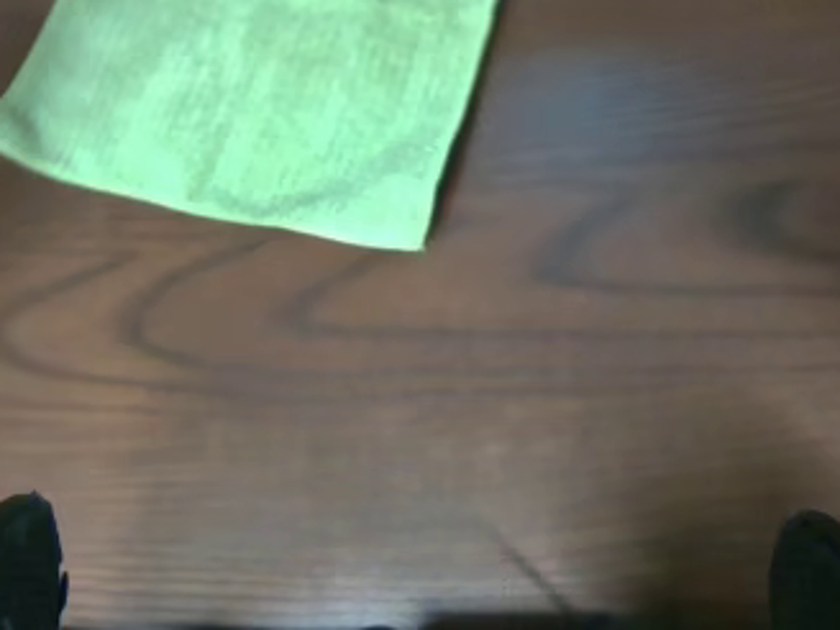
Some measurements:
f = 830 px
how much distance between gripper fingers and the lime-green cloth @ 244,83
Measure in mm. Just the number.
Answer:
432
